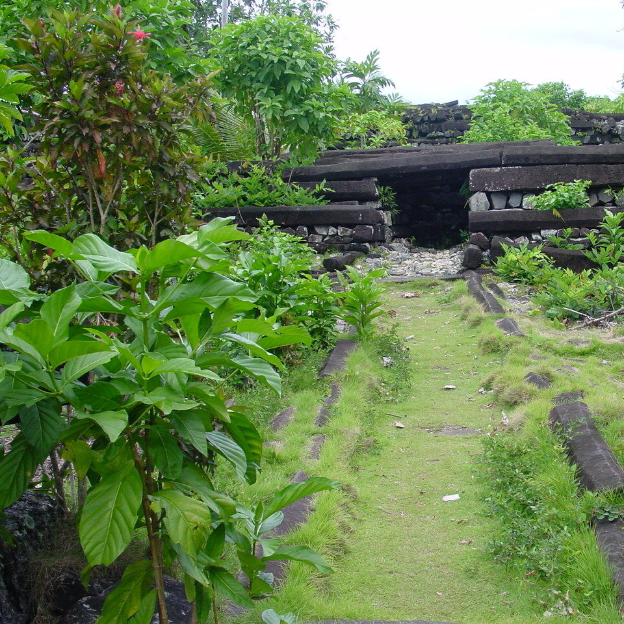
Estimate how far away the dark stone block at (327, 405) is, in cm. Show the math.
Edges: (337, 385), (317, 427)
Physical span ≈ 32.3 cm
Apparent span = sqrt((337 - 317)^2 + (427 - 385)^2) = 47 px
Focal length ≈ 690 px
Depth = focal length * physical span / apparent span = 690 * 32.3 / 47 = 474.2 cm
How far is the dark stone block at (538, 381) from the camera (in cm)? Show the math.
Edges: (526, 374), (549, 387)
Physical span ≈ 20.0 cm
Apparent span = sqrt((549 - 526)^2 + (387 - 374)^2) = 26 px
Depth = focal length * physical span / apparent span = 690 * 20.0 / 26 = 530.8 cm
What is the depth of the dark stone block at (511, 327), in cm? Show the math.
Edges: (495, 321), (527, 335)
Physical span ≈ 34.0 cm
Apparent span = sqrt((527 - 495)^2 + (335 - 321)^2) = 35 px
Depth = focal length * physical span / apparent span = 690 * 34.0 / 35 = 670.3 cm
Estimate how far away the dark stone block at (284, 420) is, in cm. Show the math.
Edges: (271, 427), (295, 410)
Physical span ≈ 19.1 cm
Apparent span = sqrt((295 - 271)^2 + (427 - 410)^2) = 29 px
Depth = focal length * physical span / apparent span = 690 * 19.1 / 29 = 454.4 cm
